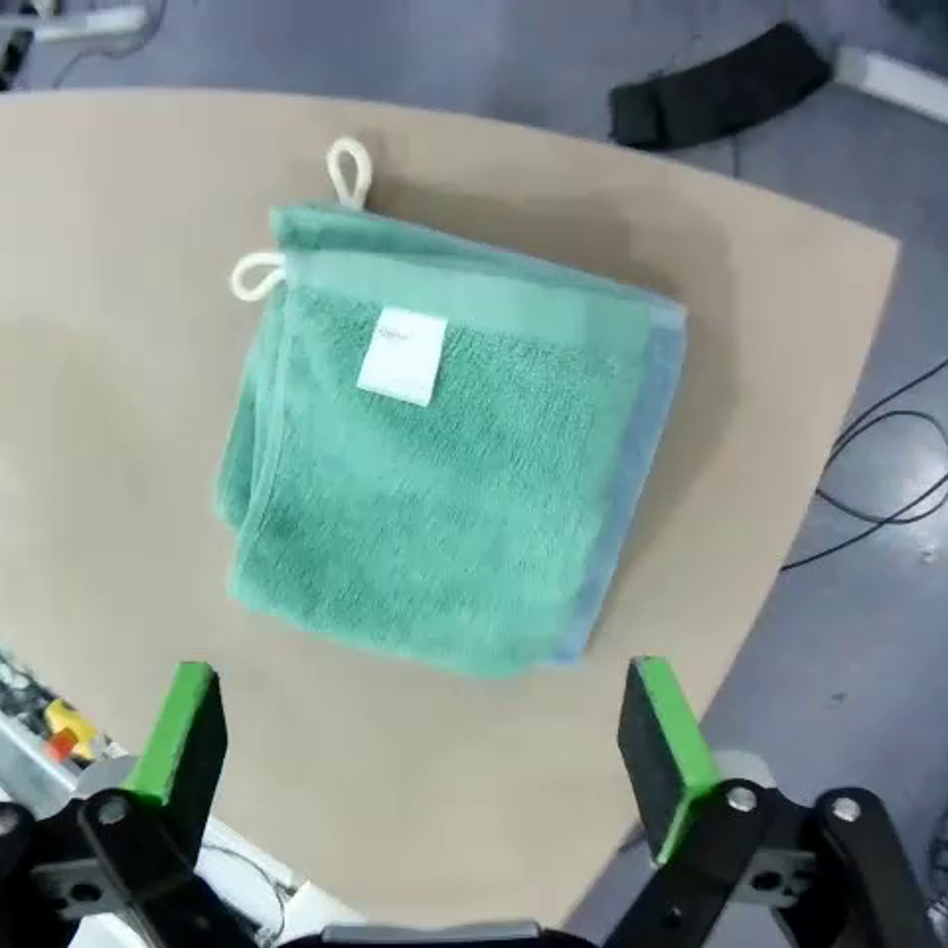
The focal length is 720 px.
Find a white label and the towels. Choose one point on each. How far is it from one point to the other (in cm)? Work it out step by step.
White label: pixel (403, 358), depth ≈ 25.7 cm
Towels: pixel (445, 474), depth ≈ 26.7 cm
Difference across the image ≈ 4.5 cm
Depth difference = 26.7 − 25.7 = 1.0 cm
Total distance = √(difference across the image² + depth difference²) = √(4.5² + 1.0²) = 4.6 cm
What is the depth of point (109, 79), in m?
1.51
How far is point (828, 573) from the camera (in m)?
1.08
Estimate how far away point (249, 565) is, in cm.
32.1
